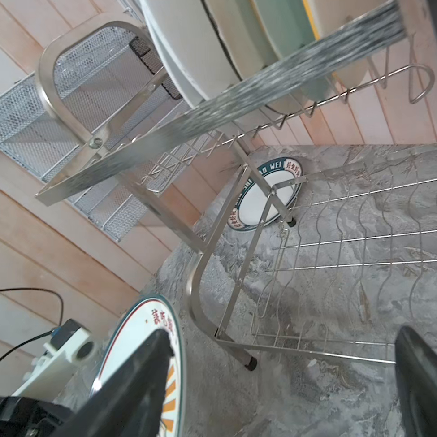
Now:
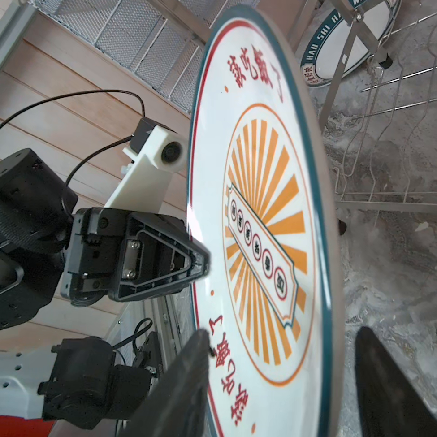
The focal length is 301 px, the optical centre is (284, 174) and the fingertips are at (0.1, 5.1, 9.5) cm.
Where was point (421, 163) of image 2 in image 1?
[313, 309]
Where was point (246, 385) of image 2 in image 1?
out of view
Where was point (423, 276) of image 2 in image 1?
[312, 406]
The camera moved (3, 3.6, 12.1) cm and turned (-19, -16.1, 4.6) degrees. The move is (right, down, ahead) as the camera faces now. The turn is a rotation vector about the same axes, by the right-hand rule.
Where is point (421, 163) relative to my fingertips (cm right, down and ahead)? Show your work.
Match in image 1: (313, 309)
Lens distortion: small, but non-square pixels can throw off triangulation
Depth: about 31.2 cm
Right of the camera = (x - centre x) * depth / focal length = (421 - 284) * 31.2 / 301 = 14.2 cm
Down from the camera = (y - centre y) * depth / focal length = (163 - 174) * 31.2 / 301 = -1.1 cm
Offset = (right, down, depth) - fingertips = (14.2, -1.1, 31.2) - (0.1, 5.1, 9.5) = (14.1, -6.2, 21.7) cm
Is that point where the fingertips would close? no
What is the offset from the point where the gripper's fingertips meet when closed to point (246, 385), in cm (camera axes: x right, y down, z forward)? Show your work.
Match in image 1: out of view, so can't triangulate
Depth: about 13.7 cm
Right of the camera: about -1.7 cm
Down from the camera: about 9.0 cm
Offset = (right, down, depth) - fingertips = (-1.7, 9.0, 13.7) - (0.1, 5.1, 9.5) = (-1.8, 3.9, 4.2) cm
Is that point where the fingertips would close? no
